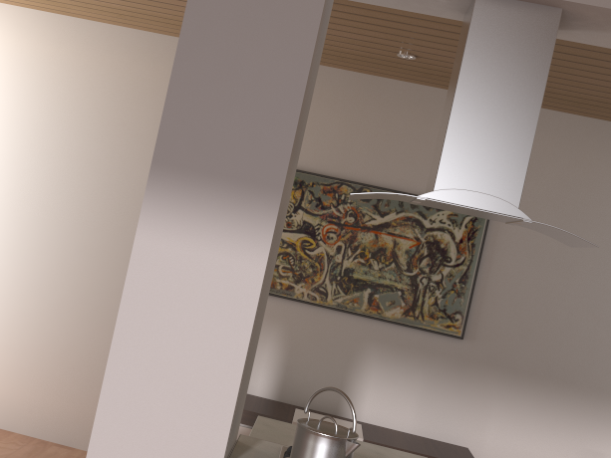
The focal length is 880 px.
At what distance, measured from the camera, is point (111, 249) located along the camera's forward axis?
18.2 feet

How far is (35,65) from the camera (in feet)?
18.4

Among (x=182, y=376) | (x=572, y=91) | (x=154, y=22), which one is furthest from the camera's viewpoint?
(x=154, y=22)

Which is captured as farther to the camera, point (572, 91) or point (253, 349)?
point (572, 91)

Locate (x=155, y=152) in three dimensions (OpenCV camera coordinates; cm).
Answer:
(-44, -23, 259)

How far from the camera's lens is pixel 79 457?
17.6ft

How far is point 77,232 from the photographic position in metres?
5.57

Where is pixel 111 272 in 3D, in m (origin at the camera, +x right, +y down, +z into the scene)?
(-1.24, 0.28, 5.55)

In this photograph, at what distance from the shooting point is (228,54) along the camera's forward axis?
259cm

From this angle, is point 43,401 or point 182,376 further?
point 43,401

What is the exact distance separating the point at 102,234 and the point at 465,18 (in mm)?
3355

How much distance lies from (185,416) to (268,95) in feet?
3.19

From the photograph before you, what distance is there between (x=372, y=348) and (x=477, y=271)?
793 mm

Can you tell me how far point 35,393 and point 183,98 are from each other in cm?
357

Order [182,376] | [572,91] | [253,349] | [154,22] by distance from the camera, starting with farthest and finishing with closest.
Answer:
[154,22], [572,91], [253,349], [182,376]

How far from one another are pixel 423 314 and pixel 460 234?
54 centimetres

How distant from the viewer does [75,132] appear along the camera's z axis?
5579 mm

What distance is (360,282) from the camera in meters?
5.48

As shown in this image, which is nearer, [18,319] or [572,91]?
[572,91]

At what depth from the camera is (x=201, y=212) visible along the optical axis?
2.59m

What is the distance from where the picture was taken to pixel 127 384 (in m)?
2.58

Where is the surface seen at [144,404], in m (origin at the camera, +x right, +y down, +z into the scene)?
(-0.48, 0.52, 2.58)

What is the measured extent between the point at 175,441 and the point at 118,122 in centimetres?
337
